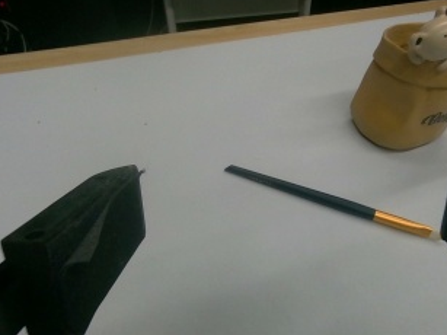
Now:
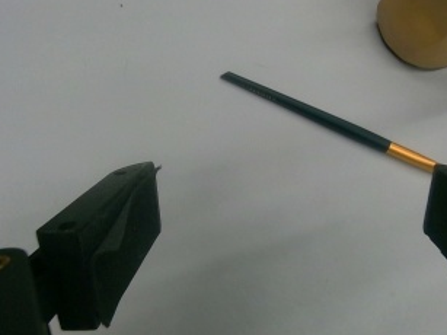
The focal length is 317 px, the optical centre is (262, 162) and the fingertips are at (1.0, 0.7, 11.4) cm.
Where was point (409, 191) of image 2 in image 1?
[400, 251]
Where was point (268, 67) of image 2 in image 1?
[265, 159]
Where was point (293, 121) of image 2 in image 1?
[288, 201]
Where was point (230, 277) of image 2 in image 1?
out of view
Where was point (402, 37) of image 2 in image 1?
[373, 126]
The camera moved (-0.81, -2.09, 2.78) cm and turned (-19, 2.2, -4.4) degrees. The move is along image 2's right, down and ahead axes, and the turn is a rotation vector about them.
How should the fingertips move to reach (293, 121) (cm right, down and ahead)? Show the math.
In image 1: (288, 201)
Lens distortion: small
Without the rotation = (288, 201) rotated by (19, -2.2, 4.4) degrees = (277, 96)
Disparity in y = 96 - 121 = -25 px
Pixels from centre = 96 - 162 = -66 px
Depth = (focal length × move down - pixels from centre × move ahead) / disparity = (317 × (-2.09) - (-66) × 2.78) / (-25) = (-662.53 - (-183.48)) / (-25) = -479.05 / (-25) = 19.2 cm
Right of the camera = (x - centre x) × depth / focal length = (293 - 262) × 19.2 / 317 = 1.9 cm
Down from the camera = (y - centre y) × depth / focal length = (121 - 162) × 19.2 / 317 = -2.5 cm
From the fingertips = (right, down, depth) - fingertips = (1.9, -2.5, 19.2) - (1.0, 0.7, 11.4) = (0.9, -3.2, 7.8) cm
Between the fingers? no
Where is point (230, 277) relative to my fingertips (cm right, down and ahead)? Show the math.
In image 1: out of view, so can't triangulate
Estimated depth ≈ 14.6 cm
Right of the camera = (x - centre x) × depth / focal length = (230 - 262) × 14.6 / 317 = -1.5 cm
Down from the camera = (y - centre y) × depth / focal length = (277 - 162) × 14.6 / 317 = 5.3 cm
From the fingertips = (right, down, depth) - fingertips = (-1.5, 5.3, 14.6) - (1.0, 0.7, 11.4) = (-2.5, 4.6, 3.2) cm
Between the fingers? no
